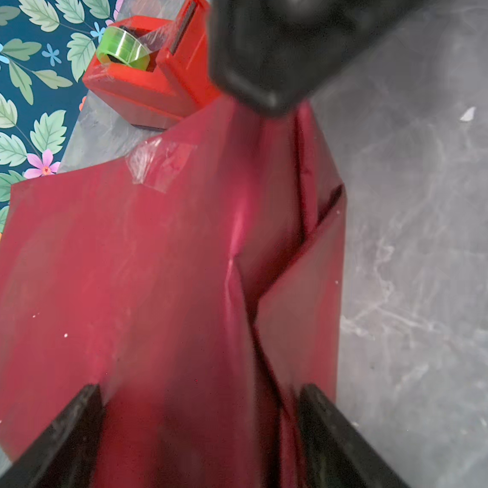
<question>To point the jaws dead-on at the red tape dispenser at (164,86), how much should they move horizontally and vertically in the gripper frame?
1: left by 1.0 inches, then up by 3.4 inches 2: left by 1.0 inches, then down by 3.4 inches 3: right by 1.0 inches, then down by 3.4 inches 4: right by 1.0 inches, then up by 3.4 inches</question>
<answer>1: left by 1.0 inches, then up by 3.4 inches</answer>
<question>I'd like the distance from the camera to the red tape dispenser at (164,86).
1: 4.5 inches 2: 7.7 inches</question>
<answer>2: 7.7 inches</answer>
